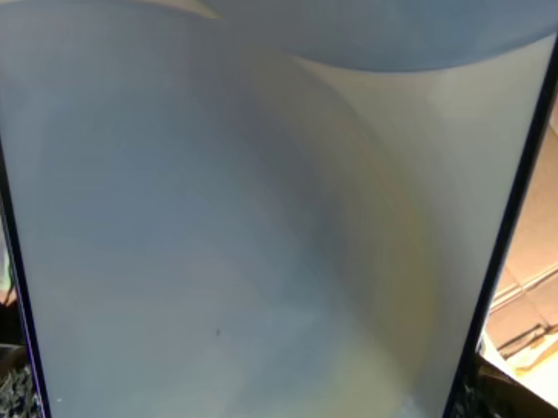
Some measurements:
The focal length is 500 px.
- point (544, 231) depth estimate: 97.6 centimeters
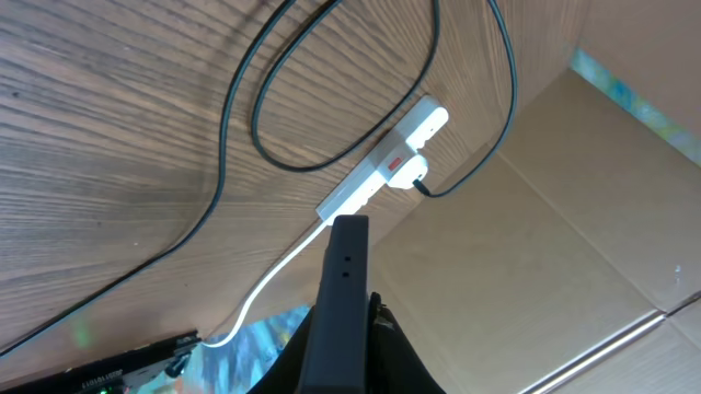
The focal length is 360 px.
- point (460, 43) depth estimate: 36.9 centimeters
